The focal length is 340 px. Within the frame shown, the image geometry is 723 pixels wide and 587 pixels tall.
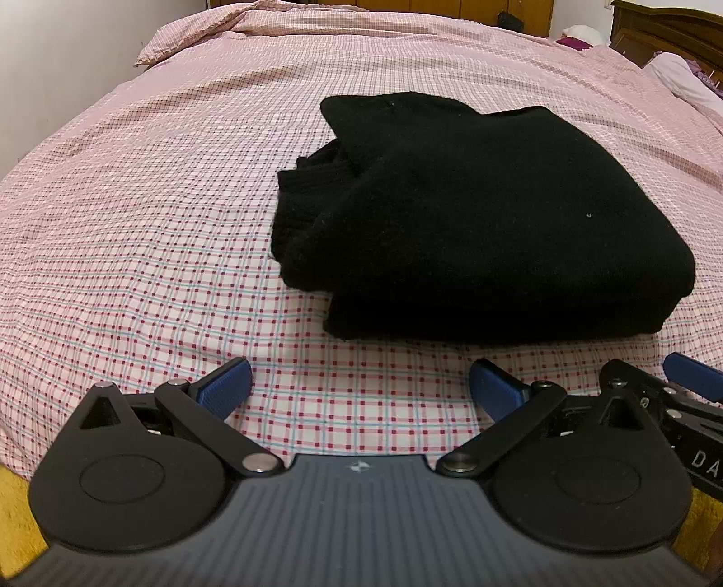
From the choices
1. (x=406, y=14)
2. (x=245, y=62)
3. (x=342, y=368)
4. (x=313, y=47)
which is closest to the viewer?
(x=342, y=368)

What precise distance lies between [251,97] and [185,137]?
0.120m

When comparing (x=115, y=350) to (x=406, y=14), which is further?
(x=406, y=14)

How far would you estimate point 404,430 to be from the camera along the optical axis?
11.9 centimetres

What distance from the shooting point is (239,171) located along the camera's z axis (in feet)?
0.763

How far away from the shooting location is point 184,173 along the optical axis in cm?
23.4

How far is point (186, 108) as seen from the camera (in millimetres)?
358

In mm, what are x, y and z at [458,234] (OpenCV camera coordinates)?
(37, -20, 124)

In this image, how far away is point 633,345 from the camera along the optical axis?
0.139 m

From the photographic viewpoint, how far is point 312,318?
15.1 cm

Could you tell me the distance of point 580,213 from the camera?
13.7 centimetres

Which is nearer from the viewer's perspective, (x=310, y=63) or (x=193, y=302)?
(x=193, y=302)

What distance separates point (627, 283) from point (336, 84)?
397 mm

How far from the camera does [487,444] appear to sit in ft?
0.215

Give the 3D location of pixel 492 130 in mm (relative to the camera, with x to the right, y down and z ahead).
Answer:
(84, -99, 188)

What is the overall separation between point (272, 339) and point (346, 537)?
10.9 cm

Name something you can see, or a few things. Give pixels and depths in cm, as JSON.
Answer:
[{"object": "black knitted garment", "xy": [475, 216], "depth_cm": 13.0}, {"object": "pink checked bedsheet", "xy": [136, 226], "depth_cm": 19.5}]

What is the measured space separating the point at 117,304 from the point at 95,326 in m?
0.019
